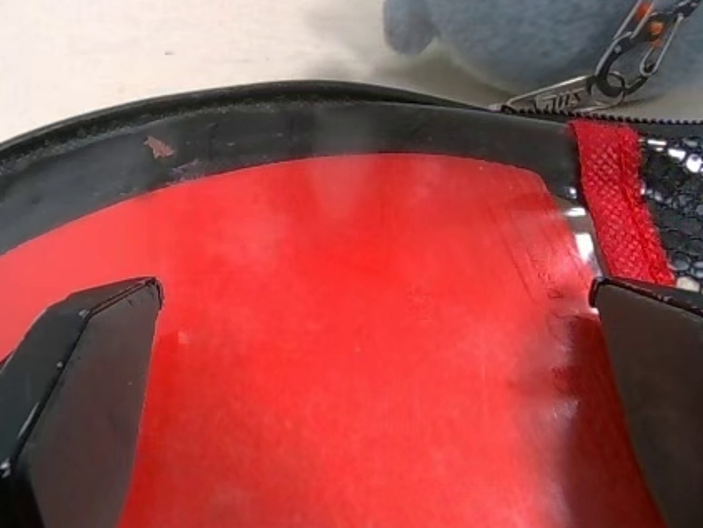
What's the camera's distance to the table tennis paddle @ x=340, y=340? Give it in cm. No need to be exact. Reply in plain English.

It's roughly 11 cm from the lens.

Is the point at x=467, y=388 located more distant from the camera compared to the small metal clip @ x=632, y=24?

no

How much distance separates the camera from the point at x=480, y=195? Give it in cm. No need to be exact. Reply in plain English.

It's about 12 cm away.

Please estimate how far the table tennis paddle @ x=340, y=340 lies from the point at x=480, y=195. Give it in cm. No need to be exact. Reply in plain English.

It's about 4 cm.

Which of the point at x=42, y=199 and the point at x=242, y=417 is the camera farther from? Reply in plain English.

The point at x=42, y=199 is the farther one.

